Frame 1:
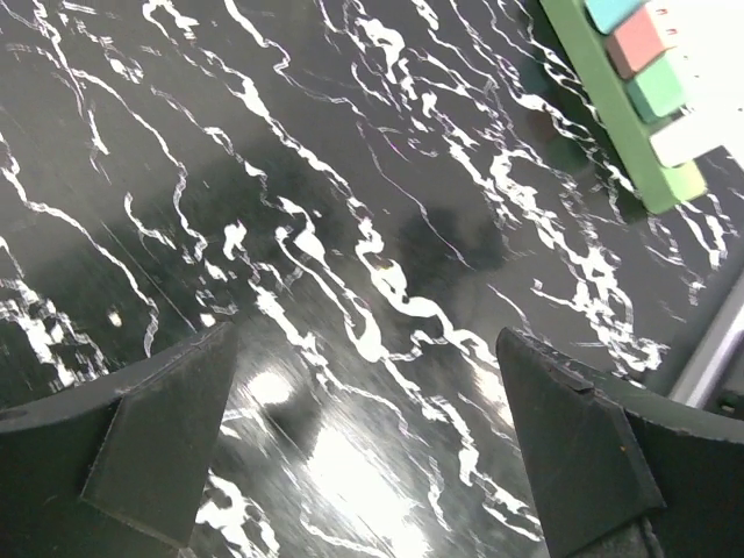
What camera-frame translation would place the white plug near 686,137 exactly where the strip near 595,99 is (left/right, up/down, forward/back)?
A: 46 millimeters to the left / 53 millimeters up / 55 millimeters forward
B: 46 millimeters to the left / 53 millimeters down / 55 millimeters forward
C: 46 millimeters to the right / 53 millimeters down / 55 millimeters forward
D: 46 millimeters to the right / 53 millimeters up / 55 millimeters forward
A
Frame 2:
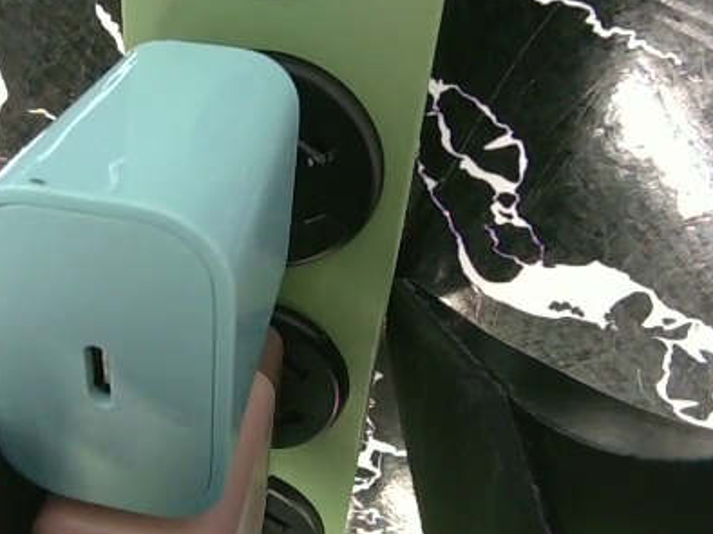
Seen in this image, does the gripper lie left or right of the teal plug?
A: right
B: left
A
